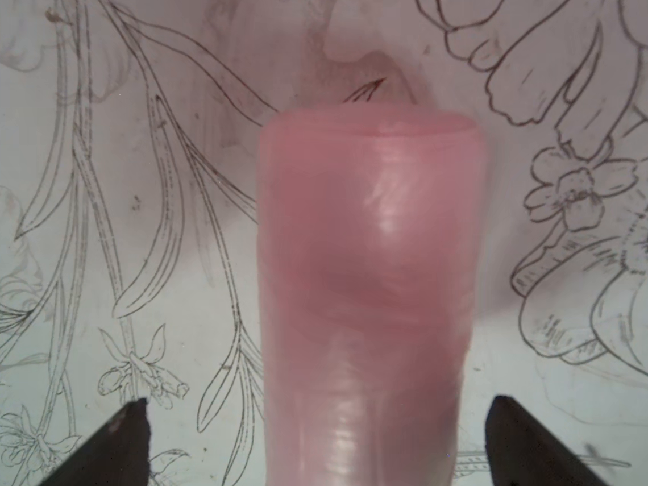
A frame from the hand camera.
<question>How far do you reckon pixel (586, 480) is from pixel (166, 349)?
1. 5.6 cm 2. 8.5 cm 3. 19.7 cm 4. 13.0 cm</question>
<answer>4</answer>
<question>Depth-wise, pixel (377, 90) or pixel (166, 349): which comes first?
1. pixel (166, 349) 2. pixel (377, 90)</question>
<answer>2</answer>
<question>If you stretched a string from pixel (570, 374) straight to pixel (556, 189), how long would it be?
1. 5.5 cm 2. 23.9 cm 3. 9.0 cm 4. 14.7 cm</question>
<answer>1</answer>
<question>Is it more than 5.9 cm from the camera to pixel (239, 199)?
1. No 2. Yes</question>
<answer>2</answer>
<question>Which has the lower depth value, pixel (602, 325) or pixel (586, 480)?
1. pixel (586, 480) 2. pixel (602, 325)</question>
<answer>1</answer>
